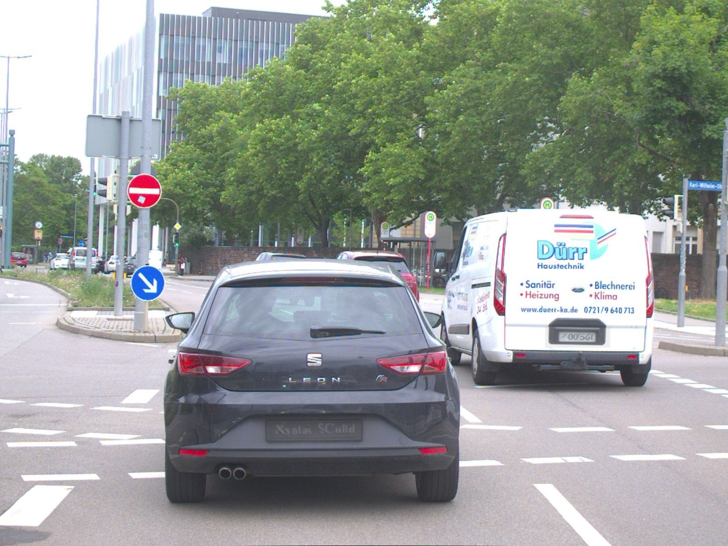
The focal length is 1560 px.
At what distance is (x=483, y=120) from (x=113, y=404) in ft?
198

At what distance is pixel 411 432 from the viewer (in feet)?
26.7

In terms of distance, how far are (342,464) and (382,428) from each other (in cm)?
32

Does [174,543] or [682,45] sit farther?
[682,45]

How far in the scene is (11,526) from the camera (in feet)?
29.1

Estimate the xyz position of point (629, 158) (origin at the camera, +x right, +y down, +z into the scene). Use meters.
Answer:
(12.00, -5.14, 70.55)

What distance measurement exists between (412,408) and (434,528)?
3.15 ft

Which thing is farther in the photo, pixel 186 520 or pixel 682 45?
pixel 682 45

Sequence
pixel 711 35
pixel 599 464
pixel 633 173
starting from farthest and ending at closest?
1. pixel 633 173
2. pixel 711 35
3. pixel 599 464

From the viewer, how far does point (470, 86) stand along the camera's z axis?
7636 cm

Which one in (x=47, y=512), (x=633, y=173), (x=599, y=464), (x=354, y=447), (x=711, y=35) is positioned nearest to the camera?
(x=354, y=447)

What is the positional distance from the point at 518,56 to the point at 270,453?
2741 inches

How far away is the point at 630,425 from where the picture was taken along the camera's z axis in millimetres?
14283

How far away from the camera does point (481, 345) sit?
60.1ft

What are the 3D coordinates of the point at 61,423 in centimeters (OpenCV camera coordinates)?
(-273, 135, 1409)

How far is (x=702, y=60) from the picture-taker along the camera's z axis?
4870 cm

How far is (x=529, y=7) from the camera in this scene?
73.7 meters

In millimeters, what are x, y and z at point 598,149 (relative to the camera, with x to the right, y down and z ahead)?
(10941, -5740, 72742)

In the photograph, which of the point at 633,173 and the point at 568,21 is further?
the point at 568,21

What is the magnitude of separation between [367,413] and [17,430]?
6.17 m

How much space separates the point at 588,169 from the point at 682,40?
20.7m

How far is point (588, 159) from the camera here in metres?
71.3

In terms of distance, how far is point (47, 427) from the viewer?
13.8 meters
